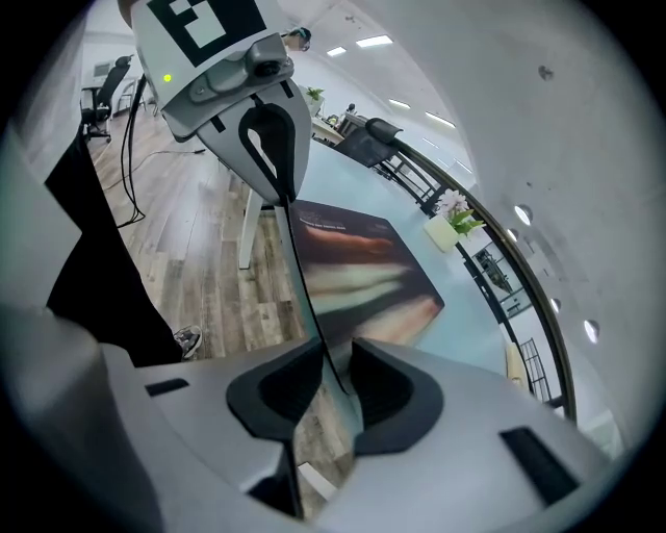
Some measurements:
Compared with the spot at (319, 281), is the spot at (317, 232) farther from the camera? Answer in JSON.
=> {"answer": true}
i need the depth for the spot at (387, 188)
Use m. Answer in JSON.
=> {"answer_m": 0.560}
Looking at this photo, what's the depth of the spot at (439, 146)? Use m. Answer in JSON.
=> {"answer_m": 3.667}
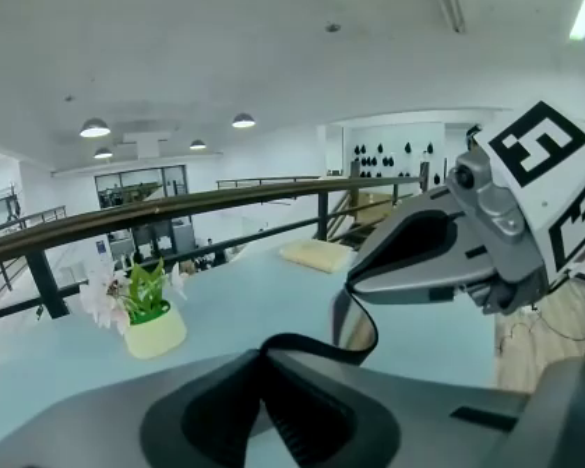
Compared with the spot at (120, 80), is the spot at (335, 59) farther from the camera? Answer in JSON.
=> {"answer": true}
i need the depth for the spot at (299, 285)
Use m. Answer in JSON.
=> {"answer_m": 0.584}
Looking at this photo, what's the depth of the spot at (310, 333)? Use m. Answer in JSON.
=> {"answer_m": 0.399}
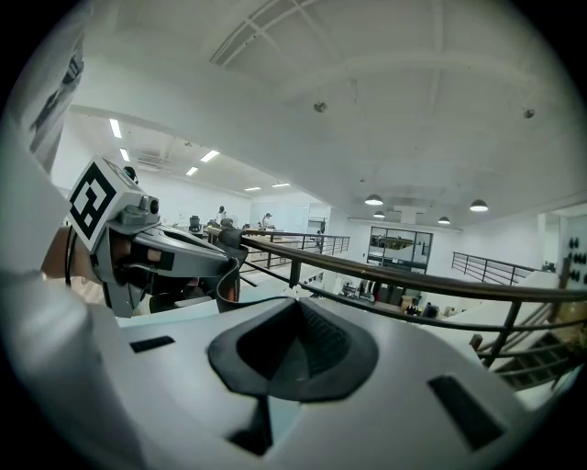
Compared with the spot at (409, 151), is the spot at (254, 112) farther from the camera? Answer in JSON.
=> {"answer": false}
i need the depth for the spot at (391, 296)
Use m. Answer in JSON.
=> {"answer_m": 5.192}
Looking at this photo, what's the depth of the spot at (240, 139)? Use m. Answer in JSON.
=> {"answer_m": 1.813}
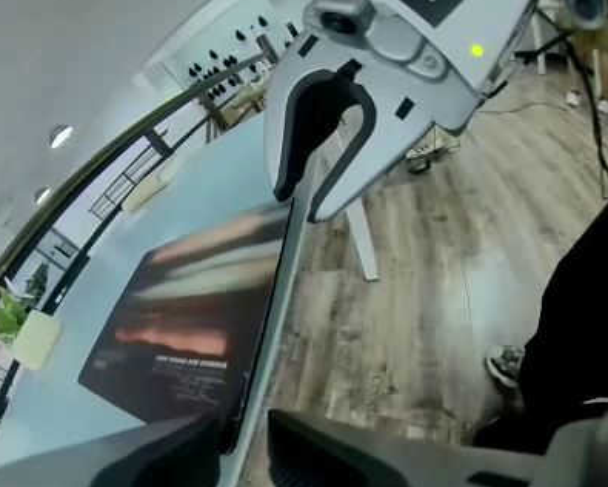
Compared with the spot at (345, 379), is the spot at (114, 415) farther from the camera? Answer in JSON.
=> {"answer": false}
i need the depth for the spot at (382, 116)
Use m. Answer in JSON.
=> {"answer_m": 0.125}
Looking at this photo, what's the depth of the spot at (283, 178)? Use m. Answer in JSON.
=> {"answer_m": 0.163}
